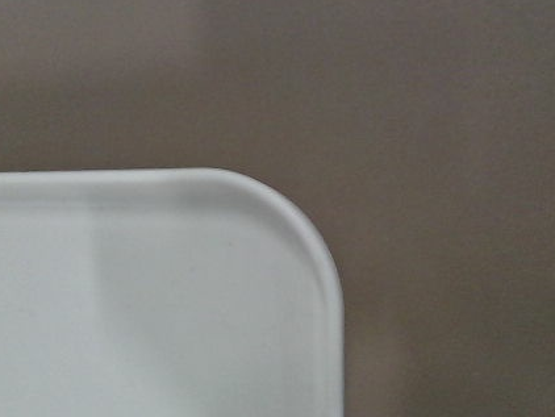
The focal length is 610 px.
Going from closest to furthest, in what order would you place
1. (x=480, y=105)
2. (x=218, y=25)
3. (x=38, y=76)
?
(x=480, y=105), (x=218, y=25), (x=38, y=76)

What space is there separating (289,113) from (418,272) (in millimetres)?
70

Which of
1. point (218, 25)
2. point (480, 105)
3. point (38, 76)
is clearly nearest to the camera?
point (480, 105)

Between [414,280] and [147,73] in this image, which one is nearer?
[414,280]

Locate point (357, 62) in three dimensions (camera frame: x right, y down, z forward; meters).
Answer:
(0.026, -0.048, 0.201)

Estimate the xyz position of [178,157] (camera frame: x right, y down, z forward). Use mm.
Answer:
(-37, -19, 229)

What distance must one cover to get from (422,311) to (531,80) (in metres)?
0.080

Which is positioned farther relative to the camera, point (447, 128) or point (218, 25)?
point (218, 25)

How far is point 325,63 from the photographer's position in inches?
8.04

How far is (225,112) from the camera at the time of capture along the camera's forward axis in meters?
0.220

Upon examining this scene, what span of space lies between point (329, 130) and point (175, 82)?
0.201ft

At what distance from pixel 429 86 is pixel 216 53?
0.248 ft

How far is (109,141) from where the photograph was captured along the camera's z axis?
0.785 ft

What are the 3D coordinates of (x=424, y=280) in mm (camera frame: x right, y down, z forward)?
(49, 24, 202)

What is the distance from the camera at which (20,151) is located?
25.6cm

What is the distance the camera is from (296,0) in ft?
0.673

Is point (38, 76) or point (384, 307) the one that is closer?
point (384, 307)

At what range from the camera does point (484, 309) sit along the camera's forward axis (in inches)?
7.70

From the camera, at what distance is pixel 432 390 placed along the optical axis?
205 millimetres

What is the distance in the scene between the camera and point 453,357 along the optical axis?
0.201 m

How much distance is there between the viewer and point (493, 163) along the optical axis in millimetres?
189

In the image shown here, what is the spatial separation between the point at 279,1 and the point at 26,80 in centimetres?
11.2
